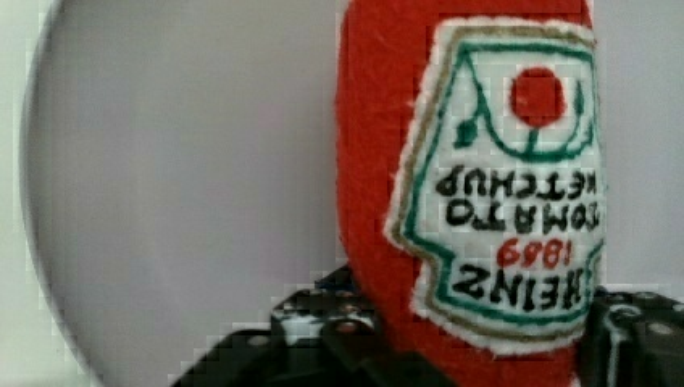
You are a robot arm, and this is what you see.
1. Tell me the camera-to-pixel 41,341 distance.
About 17.7 cm.
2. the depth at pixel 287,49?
About 17.1 cm.
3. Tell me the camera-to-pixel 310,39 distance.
About 17.1 cm.
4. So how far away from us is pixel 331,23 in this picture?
About 17.0 cm.
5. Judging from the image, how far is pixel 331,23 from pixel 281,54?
About 2.0 cm.
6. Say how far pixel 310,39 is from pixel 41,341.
About 14.3 cm.
